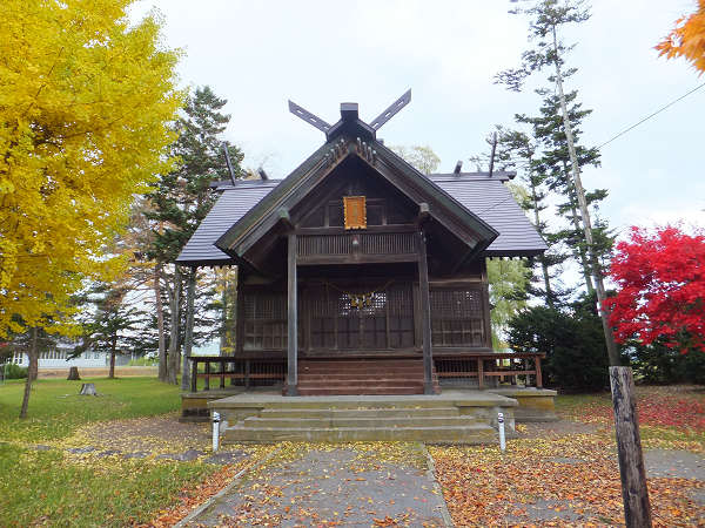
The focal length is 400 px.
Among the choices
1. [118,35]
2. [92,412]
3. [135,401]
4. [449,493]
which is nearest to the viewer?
[449,493]

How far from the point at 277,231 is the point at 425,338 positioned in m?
4.78

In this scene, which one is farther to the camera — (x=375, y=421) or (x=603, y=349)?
(x=603, y=349)

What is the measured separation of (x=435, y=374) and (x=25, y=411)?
479 inches

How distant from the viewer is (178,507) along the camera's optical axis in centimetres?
474

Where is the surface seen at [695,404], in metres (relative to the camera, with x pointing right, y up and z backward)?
(9.59, -3.93, -11.25)

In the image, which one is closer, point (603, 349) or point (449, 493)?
point (449, 493)

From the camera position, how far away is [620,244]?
37.9 ft

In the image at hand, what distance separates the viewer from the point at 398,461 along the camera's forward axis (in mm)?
6246

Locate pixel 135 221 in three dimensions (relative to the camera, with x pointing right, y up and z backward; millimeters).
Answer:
(-13194, 2610, -24453)

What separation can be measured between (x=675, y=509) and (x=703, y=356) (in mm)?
12110

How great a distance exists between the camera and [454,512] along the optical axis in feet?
14.7

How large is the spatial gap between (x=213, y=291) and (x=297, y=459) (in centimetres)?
2196

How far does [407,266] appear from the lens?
41.4 ft

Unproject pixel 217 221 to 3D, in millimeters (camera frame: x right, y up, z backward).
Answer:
(-5091, 1623, -15203)

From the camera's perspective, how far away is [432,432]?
762 centimetres

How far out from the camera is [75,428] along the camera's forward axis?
1052cm

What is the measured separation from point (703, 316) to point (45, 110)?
48.5ft

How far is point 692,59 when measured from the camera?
2951mm

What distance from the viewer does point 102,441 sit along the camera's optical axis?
880 centimetres

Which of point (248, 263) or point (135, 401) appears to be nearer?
point (248, 263)

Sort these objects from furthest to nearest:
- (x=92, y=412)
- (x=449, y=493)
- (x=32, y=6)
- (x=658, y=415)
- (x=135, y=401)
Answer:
(x=135, y=401) → (x=92, y=412) → (x=658, y=415) → (x=32, y=6) → (x=449, y=493)

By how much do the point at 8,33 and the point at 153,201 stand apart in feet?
47.0
